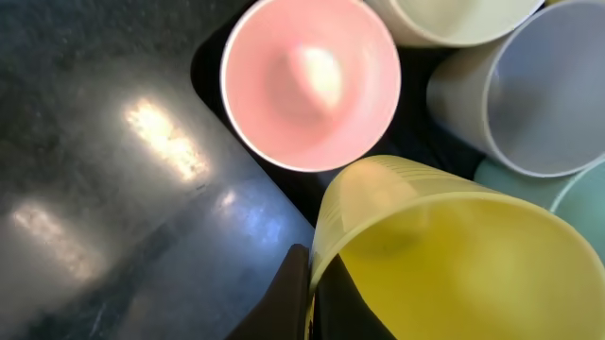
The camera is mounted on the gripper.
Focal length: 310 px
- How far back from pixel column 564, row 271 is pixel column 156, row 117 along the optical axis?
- Roughly 117 mm.
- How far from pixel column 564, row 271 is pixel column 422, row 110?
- Approximately 144 mm.
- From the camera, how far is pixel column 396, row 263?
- The camera is 153 mm from pixel column 396, row 263.
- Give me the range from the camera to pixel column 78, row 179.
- The depth is 219 mm.
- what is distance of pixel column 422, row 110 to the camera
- Close to 218 mm.
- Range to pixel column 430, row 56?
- That's 210 mm.
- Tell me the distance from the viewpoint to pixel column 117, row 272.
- 236 mm from the camera.
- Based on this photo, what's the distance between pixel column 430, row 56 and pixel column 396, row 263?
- About 145 mm apart.
